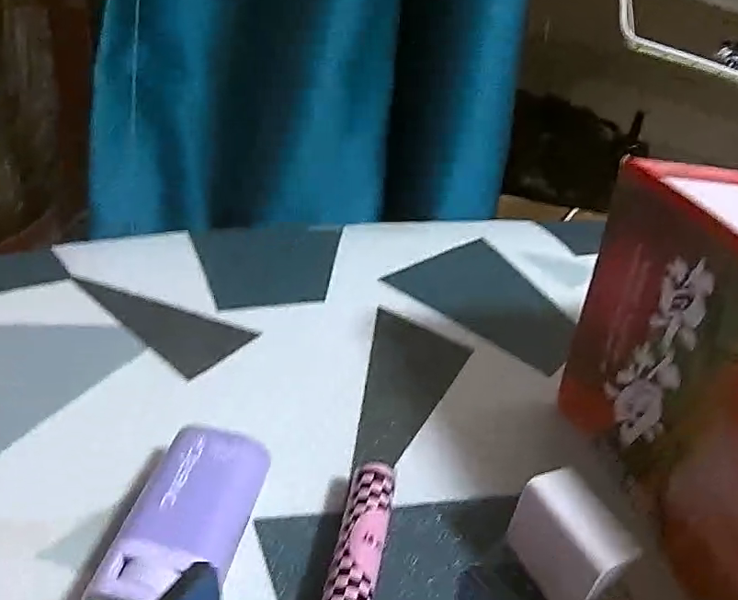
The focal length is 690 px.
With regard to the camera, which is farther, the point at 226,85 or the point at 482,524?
the point at 226,85

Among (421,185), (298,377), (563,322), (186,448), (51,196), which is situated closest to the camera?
(186,448)

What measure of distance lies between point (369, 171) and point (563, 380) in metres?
0.23

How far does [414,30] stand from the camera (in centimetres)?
46.1

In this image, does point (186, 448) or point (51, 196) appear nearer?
point (186, 448)

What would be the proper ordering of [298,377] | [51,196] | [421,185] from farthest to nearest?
[51,196], [421,185], [298,377]

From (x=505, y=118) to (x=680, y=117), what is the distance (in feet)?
2.37

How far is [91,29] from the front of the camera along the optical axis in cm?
98.7

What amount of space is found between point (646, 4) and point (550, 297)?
439 millimetres

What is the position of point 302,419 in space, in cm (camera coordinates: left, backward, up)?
(2.8, -28.7, -5.0)

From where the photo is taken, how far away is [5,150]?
0.88m

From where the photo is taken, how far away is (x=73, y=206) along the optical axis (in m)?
1.04

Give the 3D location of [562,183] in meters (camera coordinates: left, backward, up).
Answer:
(-0.260, -0.901, 0.163)

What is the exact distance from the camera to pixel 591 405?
289 millimetres

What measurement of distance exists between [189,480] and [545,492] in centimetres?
12.0

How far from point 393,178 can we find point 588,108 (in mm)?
712

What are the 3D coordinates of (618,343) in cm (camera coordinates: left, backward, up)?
(-10.2, -26.8, -1.5)

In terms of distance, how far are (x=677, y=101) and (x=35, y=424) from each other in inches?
43.98

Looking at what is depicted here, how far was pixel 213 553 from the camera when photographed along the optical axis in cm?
19.8

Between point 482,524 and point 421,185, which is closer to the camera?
point 482,524

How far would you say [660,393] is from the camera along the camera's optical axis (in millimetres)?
243

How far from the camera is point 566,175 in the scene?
908mm

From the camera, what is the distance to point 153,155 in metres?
0.42
